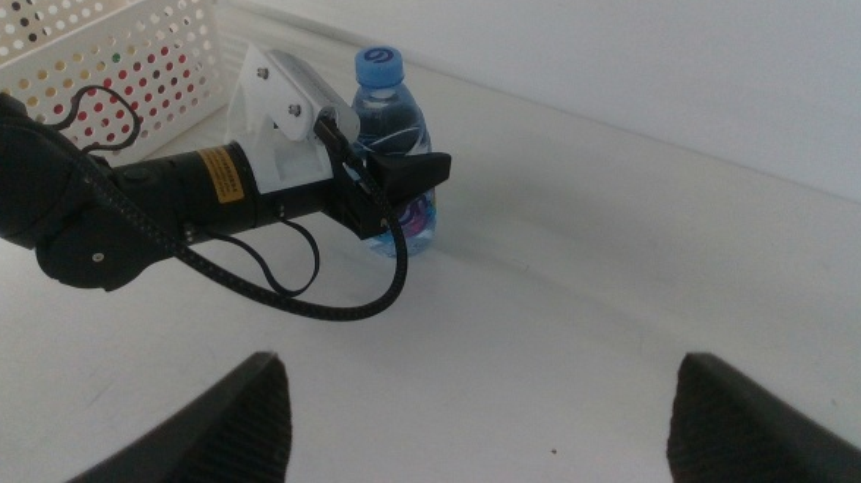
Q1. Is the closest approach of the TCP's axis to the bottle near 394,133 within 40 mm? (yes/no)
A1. No

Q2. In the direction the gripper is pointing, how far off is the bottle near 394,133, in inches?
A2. Estimated 13.2 in.

